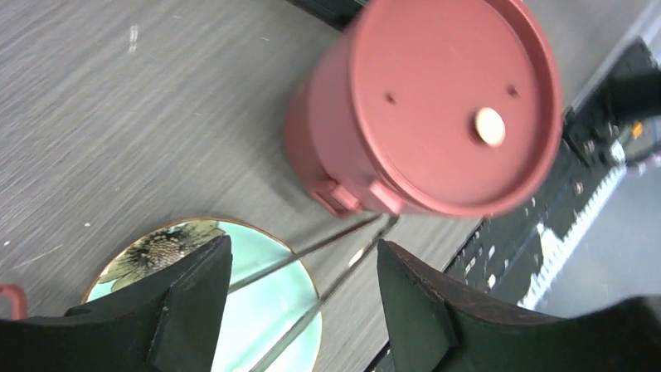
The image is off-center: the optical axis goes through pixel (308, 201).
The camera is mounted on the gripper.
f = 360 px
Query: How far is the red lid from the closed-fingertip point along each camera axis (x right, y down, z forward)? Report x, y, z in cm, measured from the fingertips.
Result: (8.7, -10.2, 6.1)
